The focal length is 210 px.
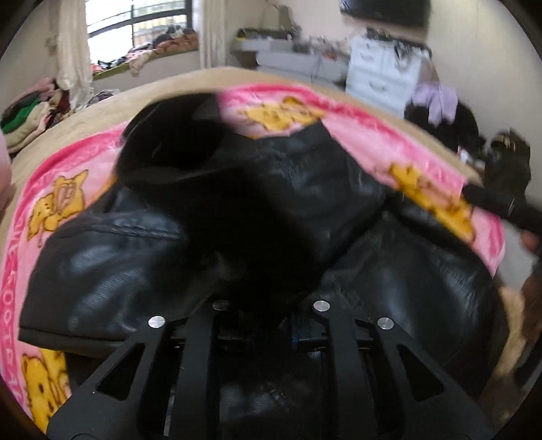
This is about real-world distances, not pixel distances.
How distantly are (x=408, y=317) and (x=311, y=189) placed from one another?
17.1 centimetres

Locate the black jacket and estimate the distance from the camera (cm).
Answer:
[423, 288], 15.8 cm

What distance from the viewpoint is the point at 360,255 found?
0.642 feet

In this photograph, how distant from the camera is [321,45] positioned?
1.449 metres

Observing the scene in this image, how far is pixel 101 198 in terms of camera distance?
21.2 cm

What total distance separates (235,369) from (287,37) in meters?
2.600

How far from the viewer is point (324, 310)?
0.075 meters

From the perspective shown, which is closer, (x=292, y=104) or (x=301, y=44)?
(x=292, y=104)

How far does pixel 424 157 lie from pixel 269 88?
20.55 inches

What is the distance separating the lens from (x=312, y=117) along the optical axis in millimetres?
457

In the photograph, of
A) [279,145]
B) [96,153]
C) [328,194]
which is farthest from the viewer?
[96,153]

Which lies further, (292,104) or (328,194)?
(292,104)

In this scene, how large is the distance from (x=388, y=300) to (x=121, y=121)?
0.833 m

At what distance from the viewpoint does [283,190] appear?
0.739 feet

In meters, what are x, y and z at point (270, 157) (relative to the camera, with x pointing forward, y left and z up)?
(0.265, 0.000, 0.077)

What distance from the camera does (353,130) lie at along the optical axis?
1.340 feet

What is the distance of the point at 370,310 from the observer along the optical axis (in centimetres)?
15.1

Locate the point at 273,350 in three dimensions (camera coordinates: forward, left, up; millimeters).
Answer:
(128, -2, -97)
